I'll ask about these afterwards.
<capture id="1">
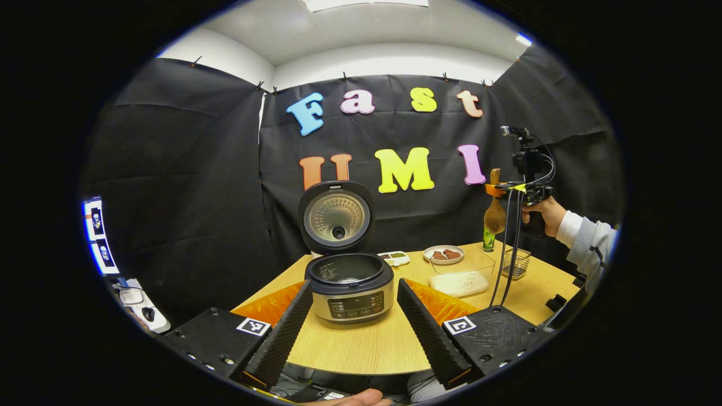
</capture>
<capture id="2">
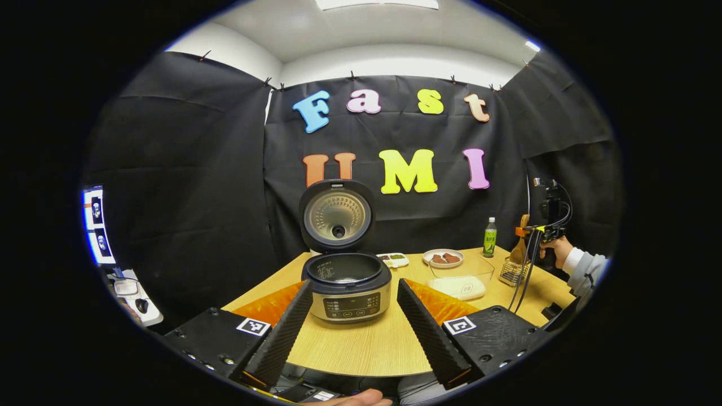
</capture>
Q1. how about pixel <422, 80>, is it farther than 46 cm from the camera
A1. Yes.

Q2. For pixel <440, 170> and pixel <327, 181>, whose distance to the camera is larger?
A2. Pixel <440, 170>.

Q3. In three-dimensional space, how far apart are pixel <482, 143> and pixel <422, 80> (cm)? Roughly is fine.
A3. Approximately 68 cm.

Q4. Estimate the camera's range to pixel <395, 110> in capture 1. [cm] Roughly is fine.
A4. Approximately 100 cm.

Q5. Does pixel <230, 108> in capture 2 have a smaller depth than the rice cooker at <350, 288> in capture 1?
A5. No.

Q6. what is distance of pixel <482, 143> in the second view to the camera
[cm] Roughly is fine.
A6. Approximately 93 cm.

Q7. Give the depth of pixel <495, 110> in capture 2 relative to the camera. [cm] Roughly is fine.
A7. Approximately 88 cm.

